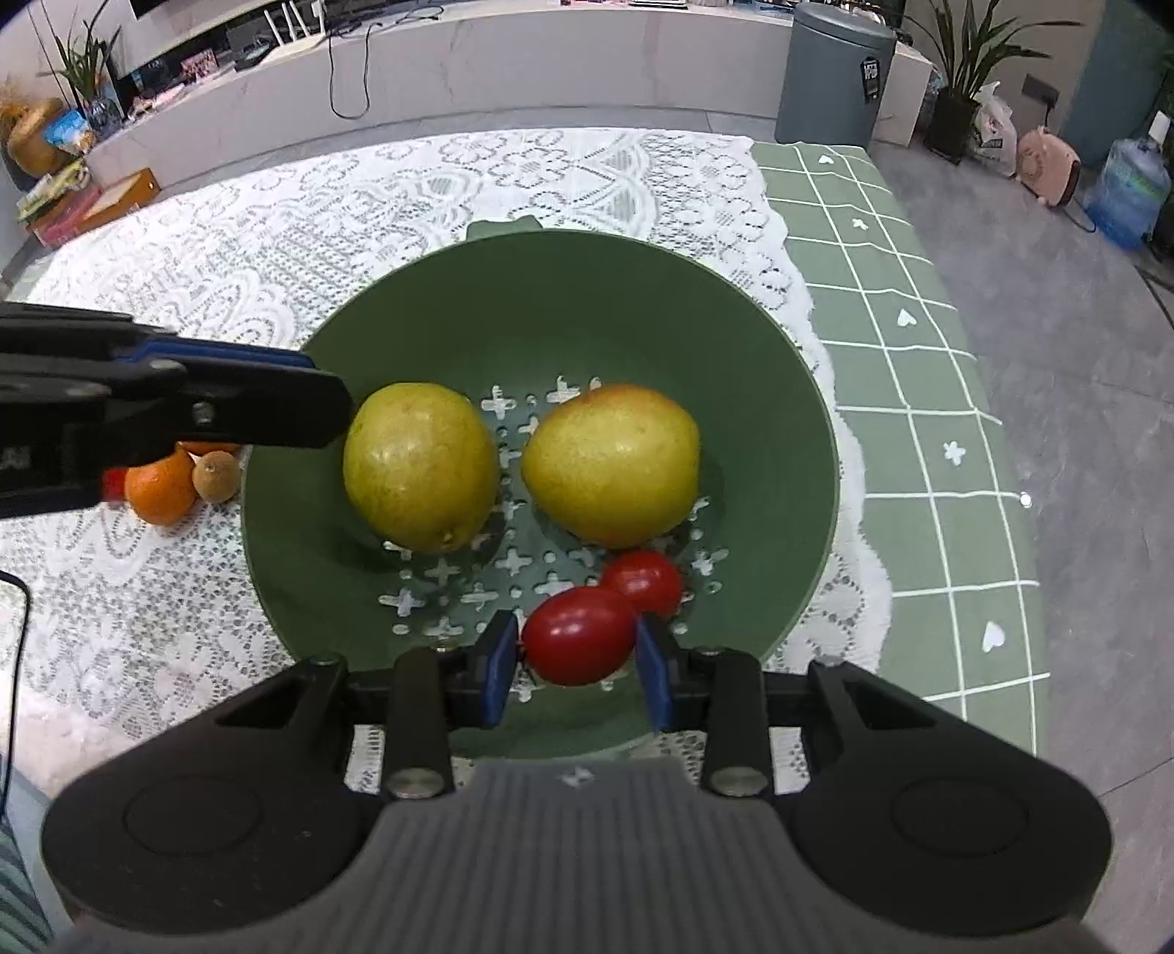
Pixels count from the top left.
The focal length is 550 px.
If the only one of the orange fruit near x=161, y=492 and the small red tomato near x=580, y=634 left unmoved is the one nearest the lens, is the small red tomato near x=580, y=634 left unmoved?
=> Yes
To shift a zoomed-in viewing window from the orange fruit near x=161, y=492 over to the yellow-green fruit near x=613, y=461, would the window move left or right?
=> Right
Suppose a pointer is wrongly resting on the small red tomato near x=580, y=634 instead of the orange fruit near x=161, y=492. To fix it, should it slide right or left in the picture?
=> Left
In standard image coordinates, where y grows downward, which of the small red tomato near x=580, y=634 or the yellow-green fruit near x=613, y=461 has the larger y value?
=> The small red tomato
